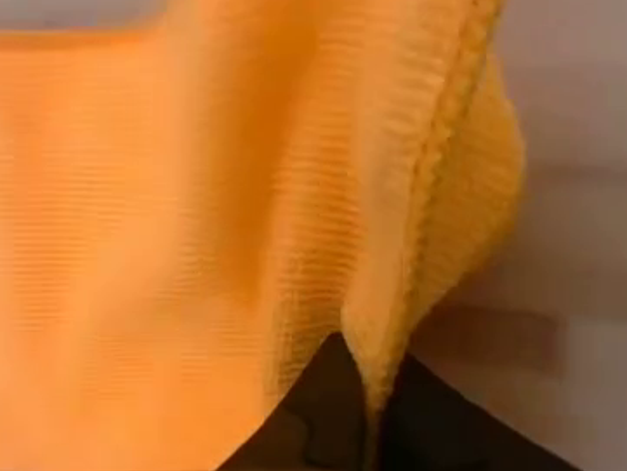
Q: Give me the depth of pixel (233,407). Roughly is fine. Use a full sentence.
A: The camera is separated from pixel (233,407) by 0.15 m.
Q: Please tell me the depth of pixel (514,56) as seen from the camera. Roughly is fine. Use a full sentence.
A: From where the picture was taken, pixel (514,56) is about 0.11 m away.
Q: the camera and pixel (567,256) more than 0.06 m apart? Write 1 for yes and 0 for no.
A: 1
Q: Camera distance of pixel (66,216)? Roughly is fine. Use a full sentence.
A: Pixel (66,216) has a depth from the camera of 0.17 m.
Q: depth of pixel (620,32)
Roughly is fine. Use a full sentence.
A: In camera coordinates, pixel (620,32) has a depth of 0.10 m.
Q: Checking: how far is pixel (66,216) from pixel (567,256)? Roughly is fine. Use a full sentence.
A: The direct distance between pixel (66,216) and pixel (567,256) works out to 0.14 m.
Q: Can you tell how far pixel (358,397) is from the camera? Roughly is fine. Use a full sentence.
A: From the lens, pixel (358,397) is about 0.08 m away.
